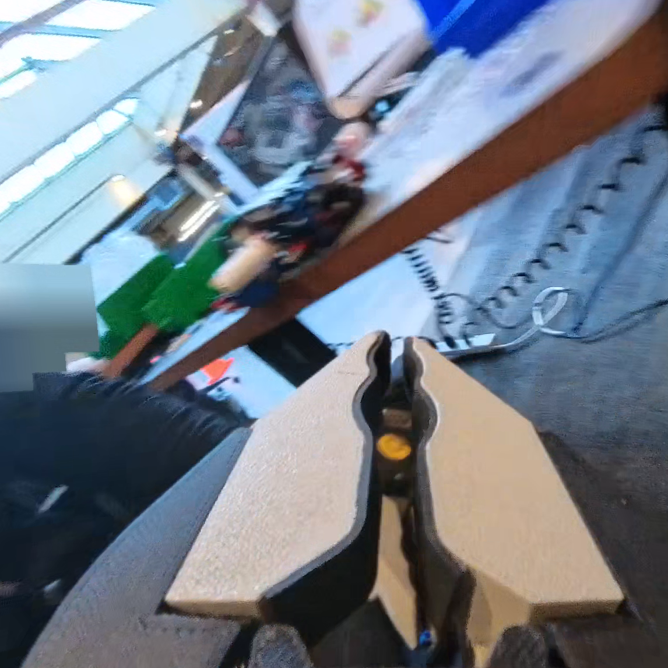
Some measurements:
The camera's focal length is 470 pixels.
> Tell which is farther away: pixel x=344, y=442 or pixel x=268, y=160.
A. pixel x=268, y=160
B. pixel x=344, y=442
A
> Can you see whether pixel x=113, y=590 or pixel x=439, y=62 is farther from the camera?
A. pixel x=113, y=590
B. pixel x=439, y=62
B
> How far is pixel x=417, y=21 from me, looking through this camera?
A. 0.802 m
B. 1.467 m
A
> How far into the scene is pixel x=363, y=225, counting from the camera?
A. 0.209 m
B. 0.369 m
B
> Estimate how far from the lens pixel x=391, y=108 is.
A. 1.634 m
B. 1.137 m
B
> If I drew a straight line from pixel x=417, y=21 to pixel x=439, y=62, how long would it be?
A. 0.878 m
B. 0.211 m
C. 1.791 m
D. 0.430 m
B
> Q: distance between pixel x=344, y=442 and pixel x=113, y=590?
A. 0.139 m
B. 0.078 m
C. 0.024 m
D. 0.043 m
D
